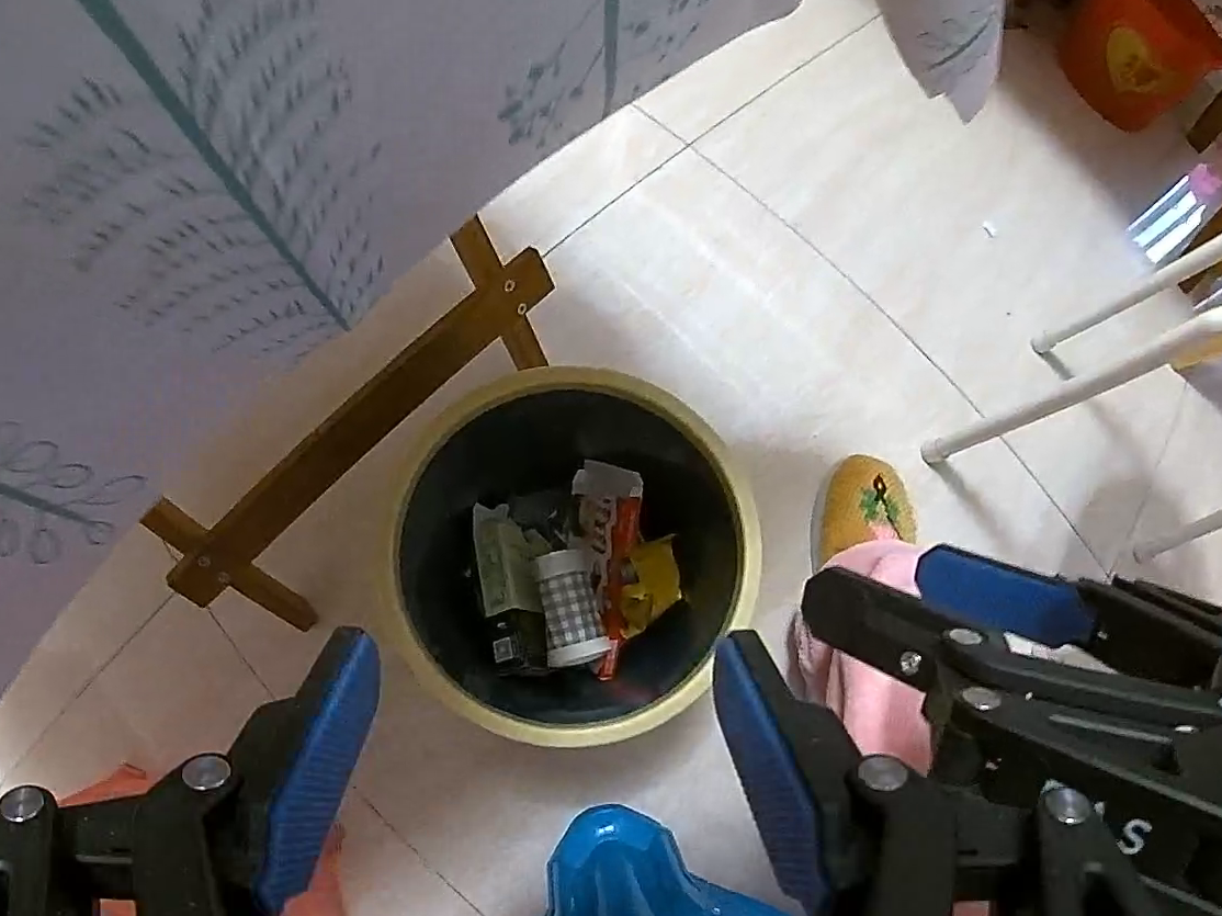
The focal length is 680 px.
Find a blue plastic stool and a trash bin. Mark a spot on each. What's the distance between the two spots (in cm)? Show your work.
Blue plastic stool: pixel (619, 880), depth ≈ 49.6 cm
Trash bin: pixel (521, 434), depth ≈ 53.1 cm
Gap across the image ≈ 38.8 cm
Depth gap = 53.1 - 49.6 = 3.5 cm
Straight-line distance = sqrt(gap across the image^2 + depth gap^2) = sqrt(38.8^2 + 3.5^2) = 39.0 cm
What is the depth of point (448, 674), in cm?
43.4
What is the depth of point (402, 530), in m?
0.446
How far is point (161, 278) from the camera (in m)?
0.110
